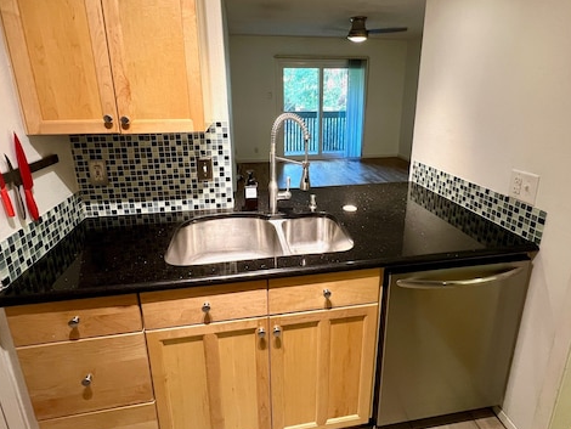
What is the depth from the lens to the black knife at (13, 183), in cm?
106.5
